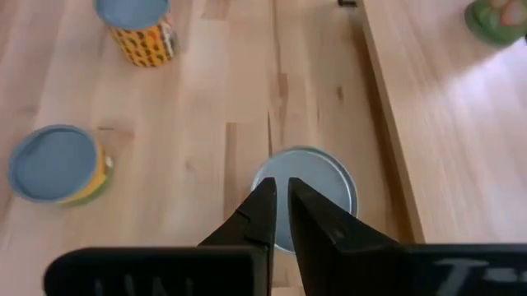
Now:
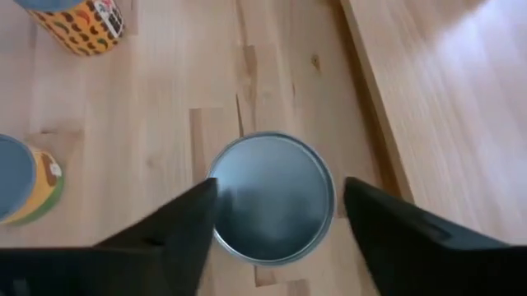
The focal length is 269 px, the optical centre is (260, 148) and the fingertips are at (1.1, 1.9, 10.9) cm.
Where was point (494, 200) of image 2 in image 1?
[493, 232]
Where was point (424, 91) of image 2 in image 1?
[433, 125]
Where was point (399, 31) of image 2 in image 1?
[414, 71]
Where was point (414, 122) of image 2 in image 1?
[424, 151]
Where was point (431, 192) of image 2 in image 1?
[436, 219]
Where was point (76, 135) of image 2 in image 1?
[129, 134]
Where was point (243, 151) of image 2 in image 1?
[283, 162]
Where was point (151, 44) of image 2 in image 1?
[198, 63]
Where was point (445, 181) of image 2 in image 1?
[449, 209]
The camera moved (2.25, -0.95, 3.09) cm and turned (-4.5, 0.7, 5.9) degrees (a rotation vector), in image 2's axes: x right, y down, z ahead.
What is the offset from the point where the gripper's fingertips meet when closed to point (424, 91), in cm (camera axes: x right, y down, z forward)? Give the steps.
Match in image 1: (433, 125)
Lens distortion: small
Corrected for the turn = (433, 125) rotated by (4.5, -0.7, -5.9) degrees = (426, 86)
Shift in y = 86 - 91 = -5 px, too small to triangulate
Estimated depth ≈ 22.5 cm
Right of the camera ≈ 13.9 cm
Down from the camera ≈ -4.9 cm
Offset = (right, down, depth) - fingertips = (13.9, -4.9, 22.5) - (1.1, 1.9, 10.9) = (12.8, -6.8, 11.6) cm
Between the fingers? no
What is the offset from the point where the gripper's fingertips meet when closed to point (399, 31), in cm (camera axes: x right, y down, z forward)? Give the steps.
Match in image 1: (414, 71)
Lens distortion: small
Corrected for the turn = (414, 71) rotated by (4.5, -0.7, -5.9) degrees = (404, 32)
Shift in x = 404 - 399 = 5 px, too small to triangulate
Estimated depth ≈ 23.8 cm
Right of the camera ≈ 12.5 cm
Down from the camera ≈ -10.5 cm
Offset = (right, down, depth) - fingertips = (12.5, -10.5, 23.8) - (1.1, 1.9, 10.9) = (11.4, -12.4, 12.9) cm
Between the fingers? no
